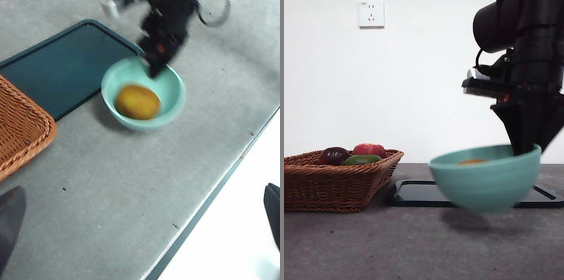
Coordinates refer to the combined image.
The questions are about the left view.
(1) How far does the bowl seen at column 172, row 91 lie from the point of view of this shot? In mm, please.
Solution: 525mm
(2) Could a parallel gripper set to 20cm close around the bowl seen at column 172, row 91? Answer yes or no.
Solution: Yes
